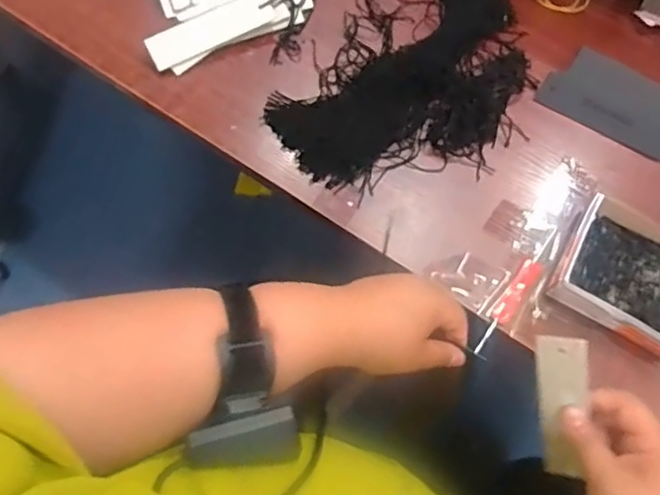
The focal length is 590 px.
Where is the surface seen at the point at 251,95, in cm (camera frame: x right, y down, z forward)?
(-7.6, -14.6, 56.6)

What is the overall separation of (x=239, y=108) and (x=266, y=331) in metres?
0.26

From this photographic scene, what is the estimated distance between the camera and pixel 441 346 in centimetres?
44.5

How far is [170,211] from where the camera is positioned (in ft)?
4.26

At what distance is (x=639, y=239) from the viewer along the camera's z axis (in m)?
0.52

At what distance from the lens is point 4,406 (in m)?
0.31

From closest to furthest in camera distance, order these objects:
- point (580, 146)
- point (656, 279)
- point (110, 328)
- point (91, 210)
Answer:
1. point (110, 328)
2. point (656, 279)
3. point (580, 146)
4. point (91, 210)

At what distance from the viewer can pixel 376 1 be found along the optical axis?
62.3 cm

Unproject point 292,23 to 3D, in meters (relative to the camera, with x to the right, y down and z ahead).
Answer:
(-0.038, -0.228, 0.600)

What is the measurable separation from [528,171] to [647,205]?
0.11m

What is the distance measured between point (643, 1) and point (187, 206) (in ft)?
3.09

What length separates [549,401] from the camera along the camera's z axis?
427mm

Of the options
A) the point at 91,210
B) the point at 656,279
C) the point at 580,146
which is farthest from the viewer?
the point at 91,210

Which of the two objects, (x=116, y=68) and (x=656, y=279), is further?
(x=116, y=68)

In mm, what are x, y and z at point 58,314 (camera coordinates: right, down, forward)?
(-167, 41, 360)

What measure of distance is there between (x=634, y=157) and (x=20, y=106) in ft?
4.74

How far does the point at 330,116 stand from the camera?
558mm

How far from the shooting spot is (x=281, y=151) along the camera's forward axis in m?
0.54

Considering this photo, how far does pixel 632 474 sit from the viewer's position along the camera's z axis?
0.39 meters

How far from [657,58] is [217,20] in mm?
450

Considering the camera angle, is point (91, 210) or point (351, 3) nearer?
point (351, 3)

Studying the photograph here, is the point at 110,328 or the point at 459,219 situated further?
the point at 459,219

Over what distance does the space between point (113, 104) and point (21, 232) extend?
1.118 ft
